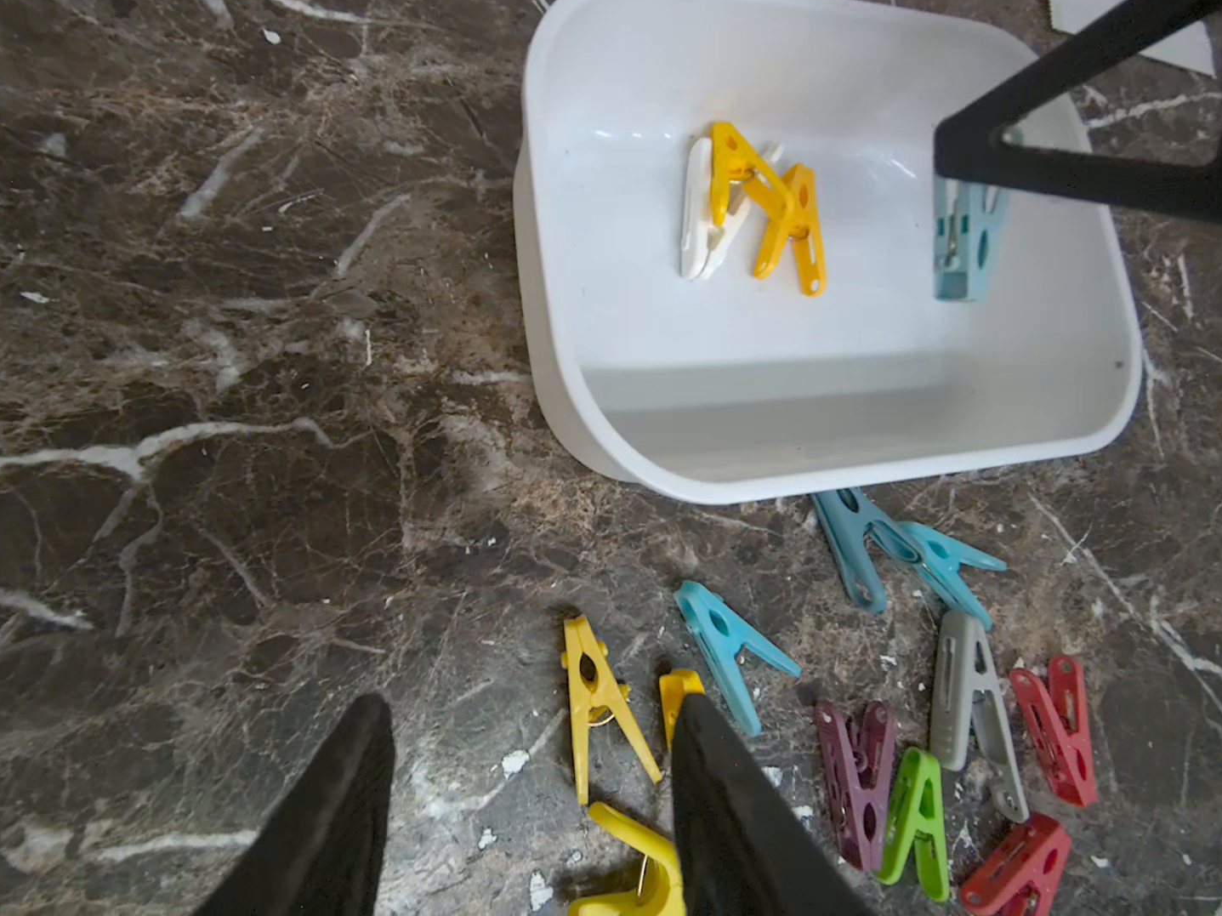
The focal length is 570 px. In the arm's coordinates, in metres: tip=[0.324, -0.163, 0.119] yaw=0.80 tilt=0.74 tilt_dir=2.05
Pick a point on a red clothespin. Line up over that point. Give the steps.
Red clothespin: pixel (1020, 864)
Going straight down, the gripper lands at: (441, 635)
Gap right in the picture ≈ 0.238 m
Gap up in the picture ≈ -0.091 m
Picture right, in the arm's axes = (cos(yaw), sin(yaw)) = (cos(0.80), sin(0.80)) = (0.697, 0.717)
Picture up, in the arm's axes = (-sin(yaw), cos(yaw)) = (-0.717, 0.697)
Move = gap right × picture right + gap up × picture up = 0.238 × (0.697, 0.717) + (-0.091) × (-0.717, 0.697) = (0.231, 0.107) m
Target = tip + move = (0.324, -0.163) + (0.231, 0.107) = (0.555, -0.056) m
Length of the move = √(0.231² + 0.107²) = 0.255 m
Lined up before moving (within 0.02 m)? 0.255 ≥ 0.02, so no
